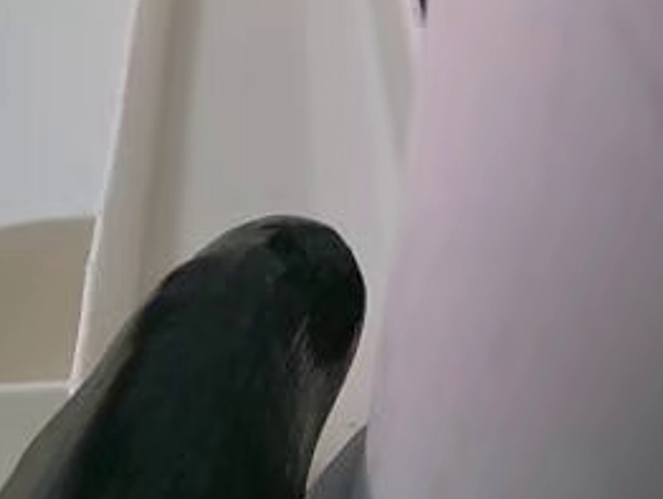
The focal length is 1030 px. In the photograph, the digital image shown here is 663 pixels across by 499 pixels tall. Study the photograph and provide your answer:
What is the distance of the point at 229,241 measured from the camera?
0.314ft

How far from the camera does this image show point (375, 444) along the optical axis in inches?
2.62

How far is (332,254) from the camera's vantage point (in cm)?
9.6

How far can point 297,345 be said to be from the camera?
77 mm

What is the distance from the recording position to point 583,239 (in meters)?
0.050

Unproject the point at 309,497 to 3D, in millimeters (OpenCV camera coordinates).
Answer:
(-1, 17, 72)

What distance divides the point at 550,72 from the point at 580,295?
0.038ft

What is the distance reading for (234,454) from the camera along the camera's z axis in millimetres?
65

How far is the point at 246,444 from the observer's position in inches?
2.58

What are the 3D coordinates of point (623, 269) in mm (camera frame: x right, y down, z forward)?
(14, 1, 50)

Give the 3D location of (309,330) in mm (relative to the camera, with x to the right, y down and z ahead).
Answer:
(-1, 6, 81)

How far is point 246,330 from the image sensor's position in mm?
74

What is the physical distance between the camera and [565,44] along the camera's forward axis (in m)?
0.047
